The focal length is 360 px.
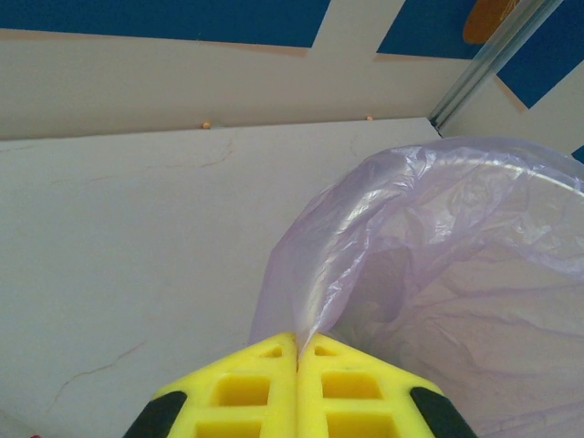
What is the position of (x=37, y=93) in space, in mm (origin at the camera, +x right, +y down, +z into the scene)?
(-295, -145, 412)

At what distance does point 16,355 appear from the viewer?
0.313 metres

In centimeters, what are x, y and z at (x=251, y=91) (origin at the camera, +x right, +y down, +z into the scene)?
(-6.2, -19.1, 54.1)

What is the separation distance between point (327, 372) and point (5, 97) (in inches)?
19.48

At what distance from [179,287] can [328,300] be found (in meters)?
0.337

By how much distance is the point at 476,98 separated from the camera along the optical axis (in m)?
0.733

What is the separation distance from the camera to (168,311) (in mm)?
376

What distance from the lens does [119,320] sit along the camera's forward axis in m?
0.356

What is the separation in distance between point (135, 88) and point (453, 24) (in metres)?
0.515

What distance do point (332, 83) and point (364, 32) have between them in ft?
0.302

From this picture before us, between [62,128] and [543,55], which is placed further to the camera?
[543,55]

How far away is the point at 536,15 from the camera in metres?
0.616

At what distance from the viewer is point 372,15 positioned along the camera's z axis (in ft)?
1.688

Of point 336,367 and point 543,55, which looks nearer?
point 336,367

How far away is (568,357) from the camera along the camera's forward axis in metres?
0.162

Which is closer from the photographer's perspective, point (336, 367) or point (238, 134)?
point (336, 367)

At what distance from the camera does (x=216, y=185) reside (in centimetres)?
48.6
